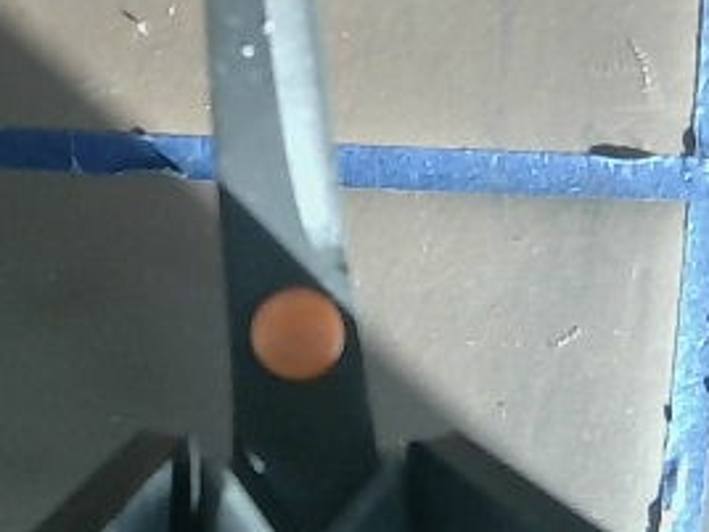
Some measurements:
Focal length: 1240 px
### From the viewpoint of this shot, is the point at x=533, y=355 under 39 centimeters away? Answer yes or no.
Yes.

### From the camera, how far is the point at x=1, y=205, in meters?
0.278 meters.

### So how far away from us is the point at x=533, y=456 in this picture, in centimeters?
30.1 centimeters.

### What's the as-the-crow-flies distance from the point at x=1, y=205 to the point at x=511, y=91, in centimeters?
11.9 centimeters.

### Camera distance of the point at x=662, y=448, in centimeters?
30.3 centimeters.

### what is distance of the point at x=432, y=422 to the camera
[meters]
0.297 meters.

